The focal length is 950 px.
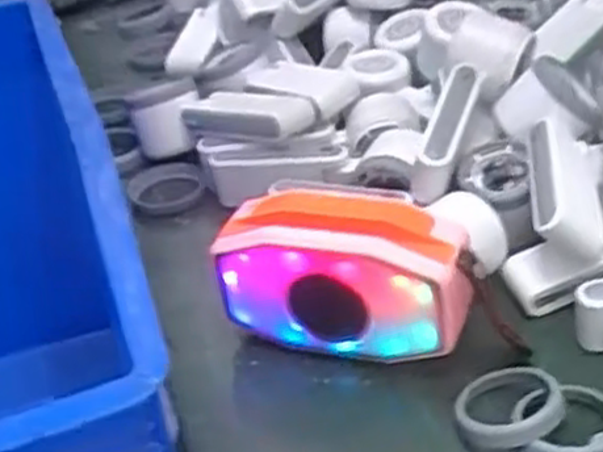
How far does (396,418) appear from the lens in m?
0.532

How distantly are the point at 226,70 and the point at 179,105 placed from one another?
0.216 ft

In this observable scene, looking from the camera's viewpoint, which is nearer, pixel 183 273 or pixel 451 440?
pixel 451 440

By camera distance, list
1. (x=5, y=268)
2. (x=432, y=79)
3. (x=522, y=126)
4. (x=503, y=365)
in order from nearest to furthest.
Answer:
(x=503, y=365), (x=522, y=126), (x=432, y=79), (x=5, y=268)

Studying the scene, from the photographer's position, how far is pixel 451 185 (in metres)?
0.604

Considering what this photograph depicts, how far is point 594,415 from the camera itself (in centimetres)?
51.3

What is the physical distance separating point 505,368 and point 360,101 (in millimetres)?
250

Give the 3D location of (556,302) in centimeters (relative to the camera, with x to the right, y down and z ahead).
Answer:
(15.5, 4.7, 56.9)

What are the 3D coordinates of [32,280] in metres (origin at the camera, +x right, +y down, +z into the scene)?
(-0.243, 0.050, 0.872)

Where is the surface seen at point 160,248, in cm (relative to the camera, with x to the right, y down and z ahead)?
(-10.0, 1.7, 68.8)

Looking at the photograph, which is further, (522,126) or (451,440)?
(522,126)

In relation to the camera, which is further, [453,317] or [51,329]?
[51,329]

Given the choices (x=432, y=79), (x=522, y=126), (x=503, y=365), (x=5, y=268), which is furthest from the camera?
(x=5, y=268)

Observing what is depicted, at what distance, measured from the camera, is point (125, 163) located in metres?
0.759

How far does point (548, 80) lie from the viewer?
0.632 meters

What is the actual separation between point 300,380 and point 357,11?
37.1 cm

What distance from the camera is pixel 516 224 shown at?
0.596 m

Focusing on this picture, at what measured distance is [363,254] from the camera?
51.2cm

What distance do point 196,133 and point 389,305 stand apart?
26.2cm

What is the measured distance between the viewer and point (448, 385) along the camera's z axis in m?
0.535

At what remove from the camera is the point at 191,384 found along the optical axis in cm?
58.1

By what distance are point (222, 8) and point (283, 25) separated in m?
0.065

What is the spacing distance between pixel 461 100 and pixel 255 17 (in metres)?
0.270
